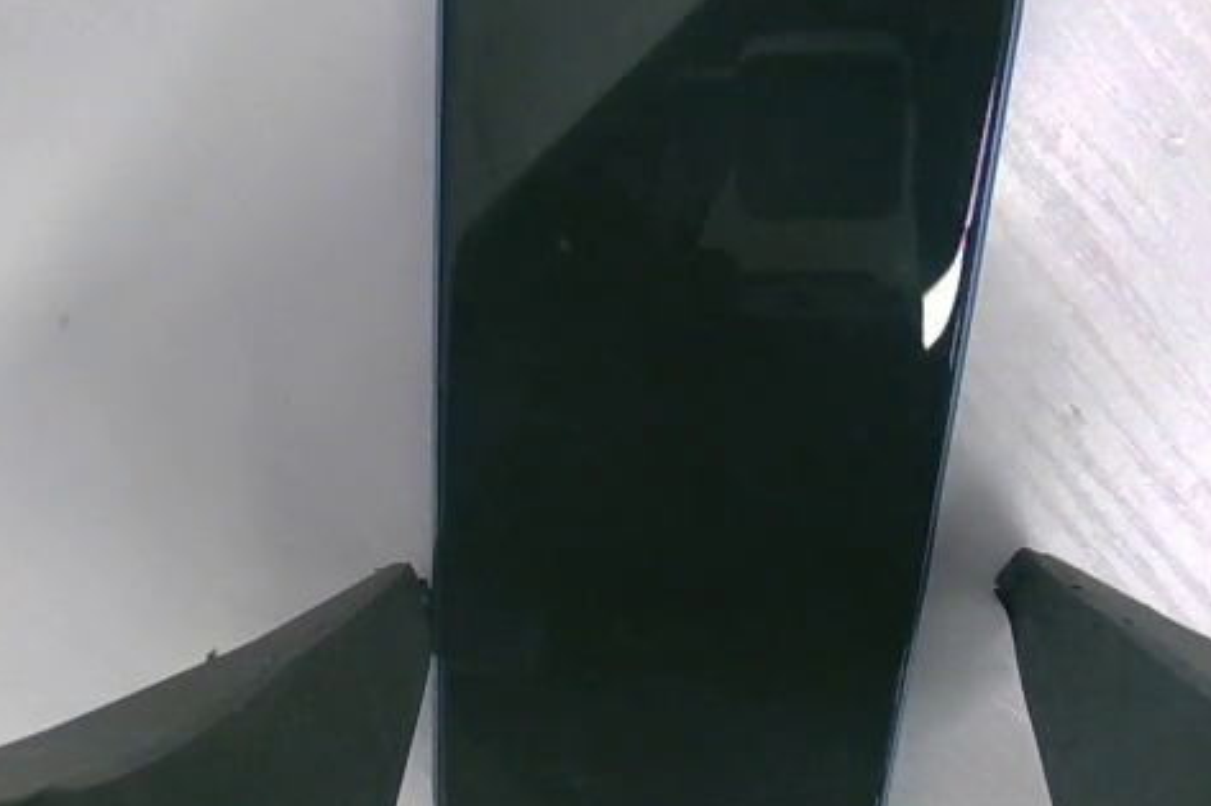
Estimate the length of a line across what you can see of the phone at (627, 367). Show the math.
Real size ~ 7.0 cm
Edges: (442, 349), (954, 400)
Size in pixels = sqrt((954 - 442)**2 + (400 - 349)**2) = 515 px
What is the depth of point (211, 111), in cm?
13.3
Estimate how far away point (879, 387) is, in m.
0.14
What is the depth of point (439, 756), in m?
0.15
